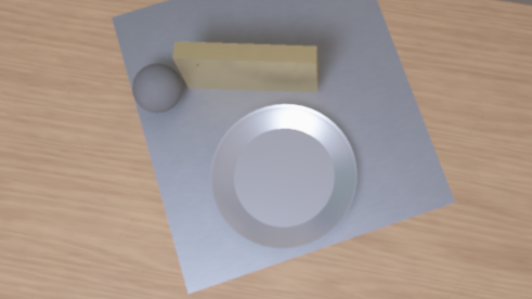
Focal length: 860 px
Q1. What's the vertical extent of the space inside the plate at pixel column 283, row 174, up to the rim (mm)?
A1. 13 millimetres

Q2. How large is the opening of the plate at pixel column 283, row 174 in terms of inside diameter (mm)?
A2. 192 millimetres

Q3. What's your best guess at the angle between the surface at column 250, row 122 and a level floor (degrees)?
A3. 24°

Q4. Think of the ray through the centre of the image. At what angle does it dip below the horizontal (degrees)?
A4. 76°

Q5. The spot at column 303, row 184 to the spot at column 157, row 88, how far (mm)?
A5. 231 millimetres

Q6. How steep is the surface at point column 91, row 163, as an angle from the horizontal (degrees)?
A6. 0°

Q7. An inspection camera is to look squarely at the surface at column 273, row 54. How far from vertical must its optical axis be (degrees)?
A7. 0°

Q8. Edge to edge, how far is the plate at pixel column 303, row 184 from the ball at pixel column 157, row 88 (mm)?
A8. 76 millimetres

